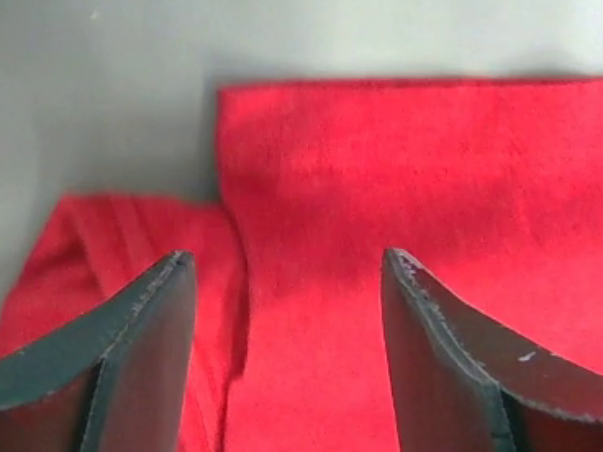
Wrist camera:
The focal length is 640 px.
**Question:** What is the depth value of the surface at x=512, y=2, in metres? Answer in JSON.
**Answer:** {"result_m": 0.187}

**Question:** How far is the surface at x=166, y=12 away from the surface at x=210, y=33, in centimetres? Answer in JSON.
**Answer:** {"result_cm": 1.3}

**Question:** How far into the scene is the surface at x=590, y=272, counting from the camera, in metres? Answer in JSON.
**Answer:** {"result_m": 0.215}

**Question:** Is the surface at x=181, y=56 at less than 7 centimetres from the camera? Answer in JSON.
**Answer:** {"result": false}

